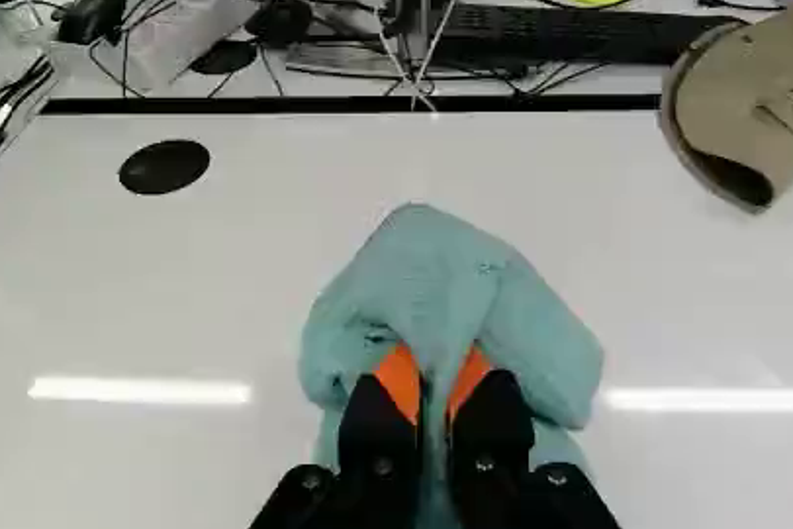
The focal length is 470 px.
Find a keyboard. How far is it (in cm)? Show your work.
Position in the image: (617, 36)
Edges: (443, 31), (696, 38)
Size in the image = √((696 − 443)² + (38 − 31)²) = 253 px
Physical size ≈ 32.5 cm
Depth = focal length × physical size / size in the image = 470 × 32.5 / 253 = 60.4 cm
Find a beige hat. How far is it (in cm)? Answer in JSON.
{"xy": [760, 104], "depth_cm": 50.7}
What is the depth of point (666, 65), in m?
0.605
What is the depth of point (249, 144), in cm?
50.8
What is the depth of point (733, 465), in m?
0.301
